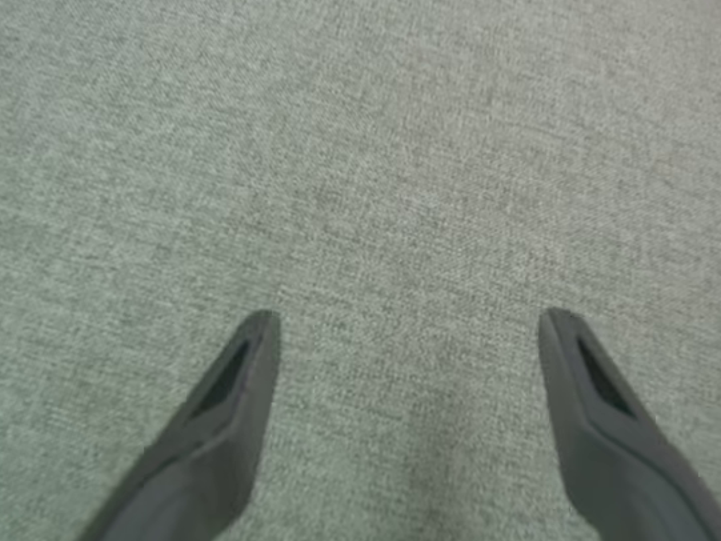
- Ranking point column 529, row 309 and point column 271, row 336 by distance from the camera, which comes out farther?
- Point column 529, row 309
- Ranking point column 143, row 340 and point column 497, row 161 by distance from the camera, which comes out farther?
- Point column 497, row 161
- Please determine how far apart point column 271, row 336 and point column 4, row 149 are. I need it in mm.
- 78 mm
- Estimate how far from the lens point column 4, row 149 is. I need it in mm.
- 137 mm
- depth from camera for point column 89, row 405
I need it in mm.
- 121 mm
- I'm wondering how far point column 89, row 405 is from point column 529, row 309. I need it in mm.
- 90 mm
